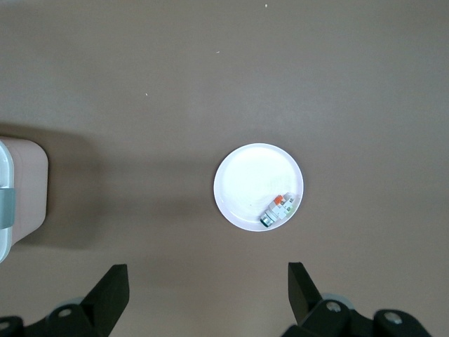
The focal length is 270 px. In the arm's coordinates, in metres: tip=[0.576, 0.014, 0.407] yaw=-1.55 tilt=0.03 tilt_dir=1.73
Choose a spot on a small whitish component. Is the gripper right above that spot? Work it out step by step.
Small whitish component: at (281, 206)
Going straight down, the gripper lands at: (225, 174)
Offset right in the picture ≈ 0.114 m
Offset up in the picture ≈ -0.062 m
Picture right, in the arm's axes = (cos(yaw), sin(yaw)) = (cos(-1.55), sin(-1.55)) = (0.021, -1.000)
Picture up, in the arm's axes = (-sin(yaw), cos(yaw)) = (1.000, 0.021)
Move = offset right × picture right + offset up × picture up = 0.114 × (0.021, -1.000) + (-0.062) × (1.000, 0.021) = (-0.060, -0.115) m
Goal = tip + move = (0.576, 0.014) + (-0.060, -0.115) = (0.516, -0.101) m
Distance to move = √((-0.060)² + (-0.115)²) = 0.130 m
Lined up (within 0.02 m)? 0.130 ≥ 0.02, so no
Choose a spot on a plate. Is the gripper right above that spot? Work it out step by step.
Plate: at (257, 172)
Going straight down, the gripper lands at: (225, 174)
Offset right in the picture ≈ 0.068 m
Offset up in the picture ≈ 0.005 m
Picture right, in the arm's axes = (cos(yaw), sin(yaw)) = (cos(-1.55), sin(-1.55)) = (0.021, -1.000)
Picture up, in the arm's axes = (-sin(yaw), cos(yaw)) = (1.000, 0.021)
Move = offset right × picture right + offset up × picture up = 0.068 × (0.021, -1.000) + 0.005 × (1.000, 0.021) = (0.006, -0.068) m
Goal = tip + move = (0.576, 0.014) + (0.006, -0.068) = (0.582, -0.054) m
Distance to move = √(0.006² + (-0.068)²) = 0.068 m
Lined up (within 0.02 m)? 0.068 ≥ 0.02, so no
